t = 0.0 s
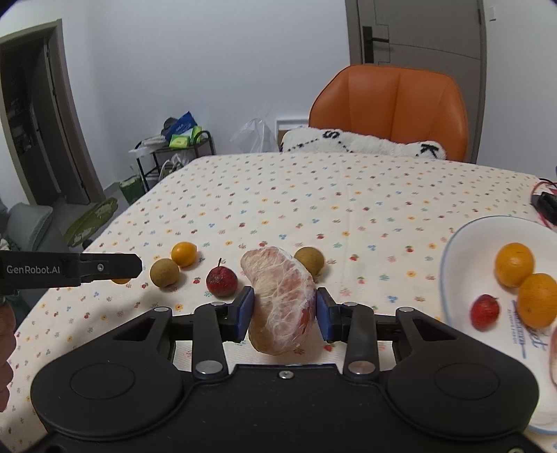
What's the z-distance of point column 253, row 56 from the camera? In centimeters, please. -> 138cm.
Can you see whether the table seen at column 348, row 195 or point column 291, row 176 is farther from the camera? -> Point column 291, row 176.
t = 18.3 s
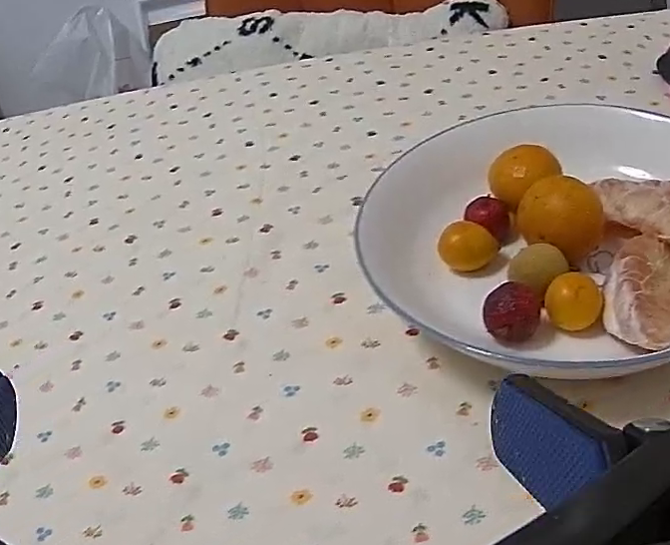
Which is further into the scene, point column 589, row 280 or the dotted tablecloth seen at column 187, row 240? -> The dotted tablecloth seen at column 187, row 240.
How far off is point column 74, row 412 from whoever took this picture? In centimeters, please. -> 33cm.
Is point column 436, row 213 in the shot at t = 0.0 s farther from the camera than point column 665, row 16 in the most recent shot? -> No.
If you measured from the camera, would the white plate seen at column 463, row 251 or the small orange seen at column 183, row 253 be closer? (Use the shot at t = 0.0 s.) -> The white plate.
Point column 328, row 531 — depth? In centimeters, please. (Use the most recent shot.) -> 26cm.
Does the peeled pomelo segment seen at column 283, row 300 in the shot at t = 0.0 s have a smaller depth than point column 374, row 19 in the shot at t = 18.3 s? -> Yes.
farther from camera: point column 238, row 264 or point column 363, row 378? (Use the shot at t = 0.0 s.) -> Point column 238, row 264.
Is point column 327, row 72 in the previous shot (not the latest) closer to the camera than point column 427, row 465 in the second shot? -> No.
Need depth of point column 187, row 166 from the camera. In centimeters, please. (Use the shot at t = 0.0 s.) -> 47cm.
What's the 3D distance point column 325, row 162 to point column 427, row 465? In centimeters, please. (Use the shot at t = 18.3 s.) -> 26cm.
